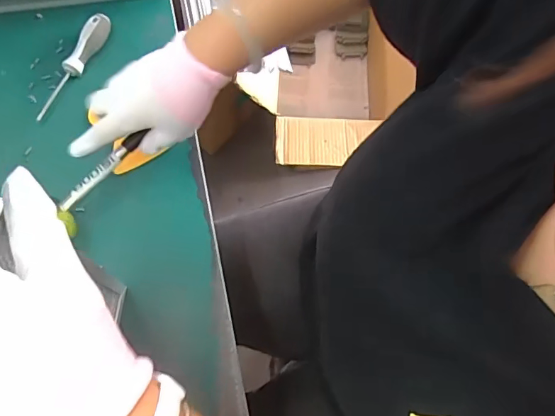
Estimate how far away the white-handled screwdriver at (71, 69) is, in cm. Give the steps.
Opposite edges: (102, 13), (40, 121)
Real size across the view ≈ 15.3 cm
Size in pixels = √((102 − 40)² + (121 − 13)²) = 125 px
Focal length ≈ 450 px
Distance = focal length × real size / size in pixels = 450 × 15.3 / 125 = 55.1 cm
